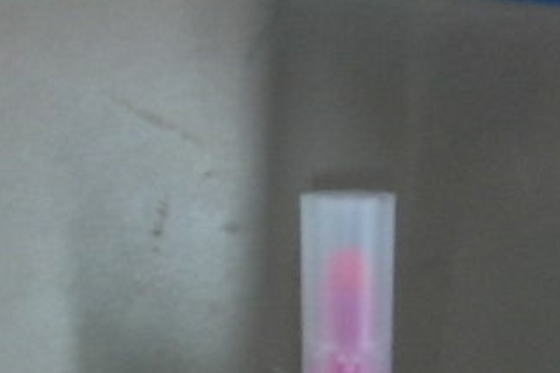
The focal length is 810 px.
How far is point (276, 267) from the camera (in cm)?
17.1
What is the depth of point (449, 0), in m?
0.157
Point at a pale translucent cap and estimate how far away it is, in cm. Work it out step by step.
Position in the image: (344, 223)
Endpoints: (302, 302), (391, 302)
Apparent span = 391 - 302 = 89 px
Actual span ≈ 1.6 cm
Depth = focal length · actual span / apparent span = 810 · 1.6 / 89 = 14.6 cm
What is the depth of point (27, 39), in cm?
16.2
